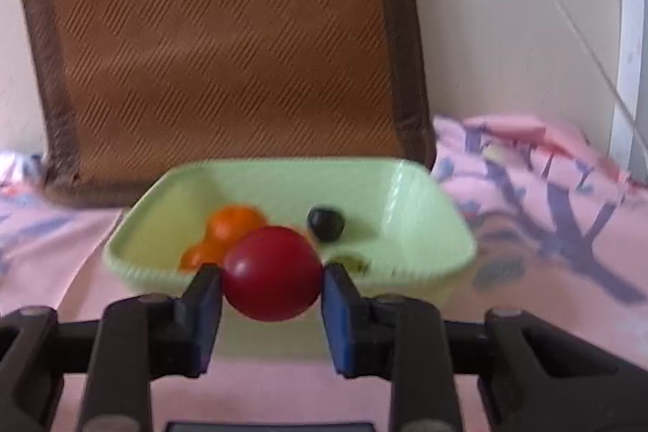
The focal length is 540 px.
Find the true width of the red tomato seen at (271,277). Answer in cm.
Approximately 2.6 cm.
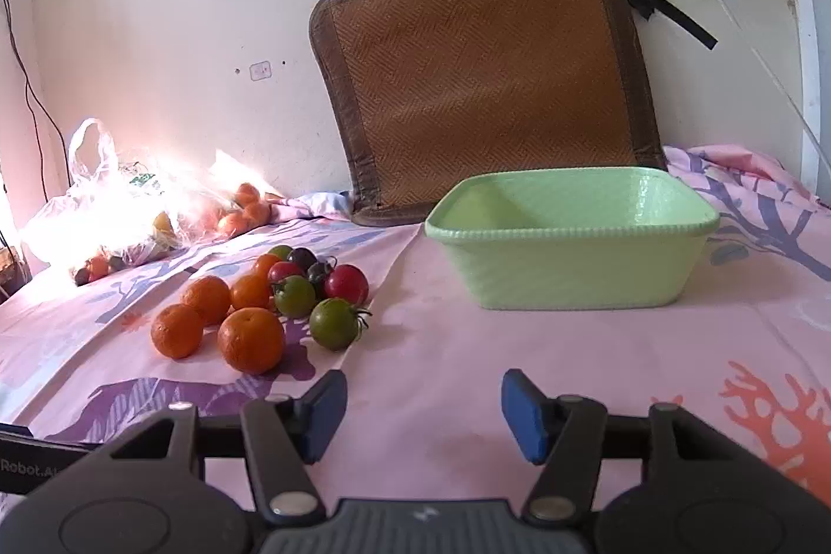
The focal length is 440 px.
Find the true width of the green fruit seen at (293,294). Answer in cm.
Approximately 2.7 cm.
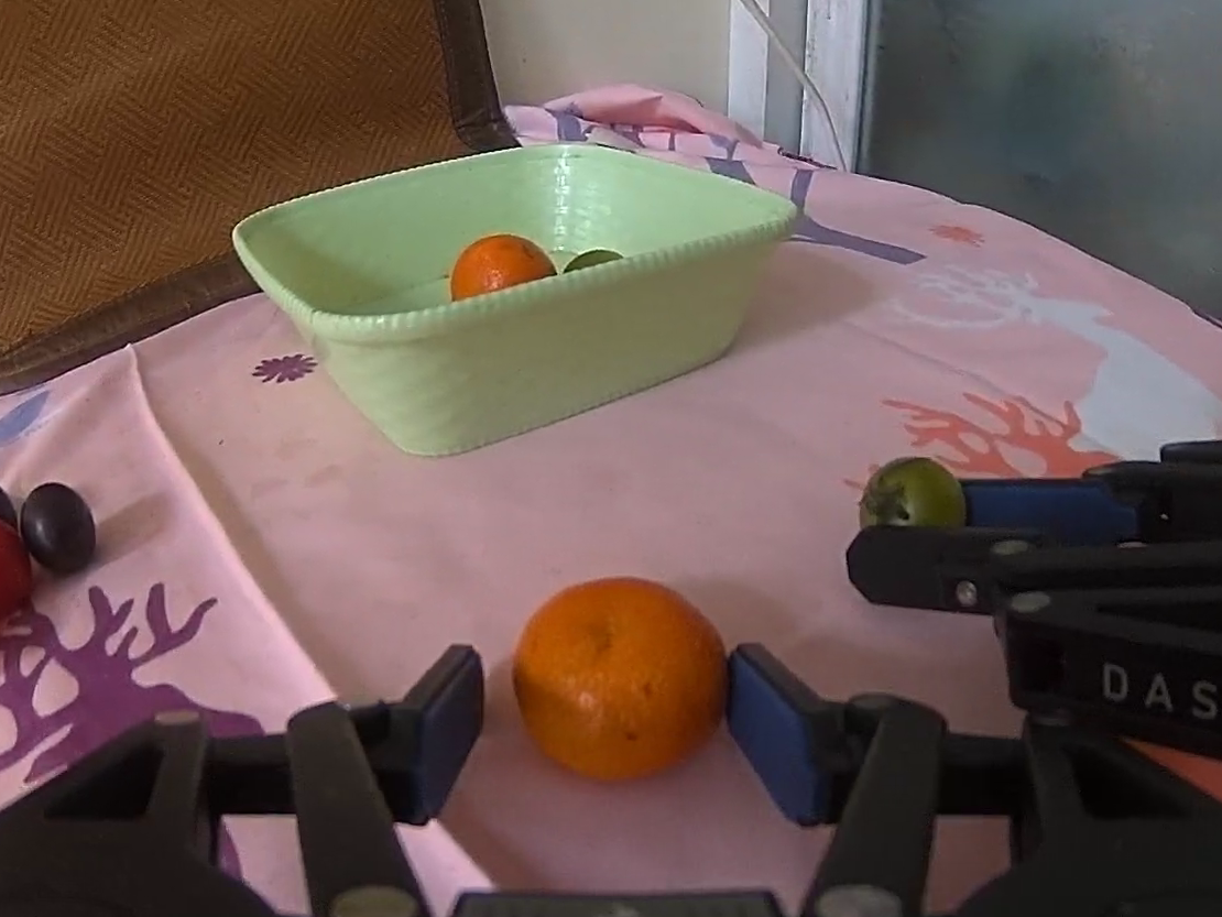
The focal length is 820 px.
Find the true width of the oval orange fruit seen at (617,677). Answer in cm.
Approximately 3.8 cm.
